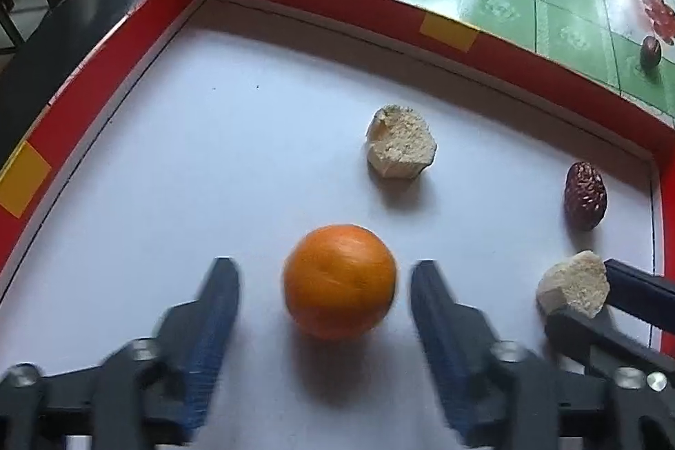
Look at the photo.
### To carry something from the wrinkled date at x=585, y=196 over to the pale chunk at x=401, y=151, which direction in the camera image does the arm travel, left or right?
left

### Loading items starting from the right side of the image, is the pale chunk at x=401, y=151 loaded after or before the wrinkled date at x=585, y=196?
after

